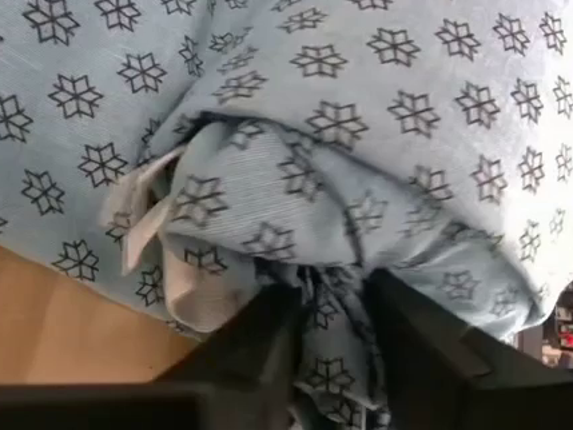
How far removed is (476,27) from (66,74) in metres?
0.082

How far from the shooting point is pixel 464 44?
8.3 centimetres

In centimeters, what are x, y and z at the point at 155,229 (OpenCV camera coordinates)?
(-2.6, 0.3, 8.8)

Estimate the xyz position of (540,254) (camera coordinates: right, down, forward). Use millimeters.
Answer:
(56, 9, 94)

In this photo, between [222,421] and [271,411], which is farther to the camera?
[271,411]

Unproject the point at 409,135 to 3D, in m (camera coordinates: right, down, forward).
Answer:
(0.022, -0.014, 0.079)

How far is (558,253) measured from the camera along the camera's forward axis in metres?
0.100

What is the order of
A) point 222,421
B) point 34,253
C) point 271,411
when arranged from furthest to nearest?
point 34,253 → point 271,411 → point 222,421

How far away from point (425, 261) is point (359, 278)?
0.046 feet

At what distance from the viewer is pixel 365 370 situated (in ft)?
0.294

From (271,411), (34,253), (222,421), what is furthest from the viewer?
(34,253)

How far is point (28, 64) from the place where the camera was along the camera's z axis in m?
0.085

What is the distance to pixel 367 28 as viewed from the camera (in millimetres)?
82

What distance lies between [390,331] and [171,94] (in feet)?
0.231

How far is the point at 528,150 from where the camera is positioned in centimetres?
8.8

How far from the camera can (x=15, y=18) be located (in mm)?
83

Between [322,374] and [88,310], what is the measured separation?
0.176 feet

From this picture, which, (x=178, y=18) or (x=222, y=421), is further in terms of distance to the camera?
(x=178, y=18)

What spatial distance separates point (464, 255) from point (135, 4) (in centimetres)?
8.9

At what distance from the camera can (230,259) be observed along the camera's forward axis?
89mm

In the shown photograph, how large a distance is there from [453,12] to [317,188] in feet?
0.142

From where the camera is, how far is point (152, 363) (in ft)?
0.362

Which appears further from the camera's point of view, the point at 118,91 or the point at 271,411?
the point at 118,91
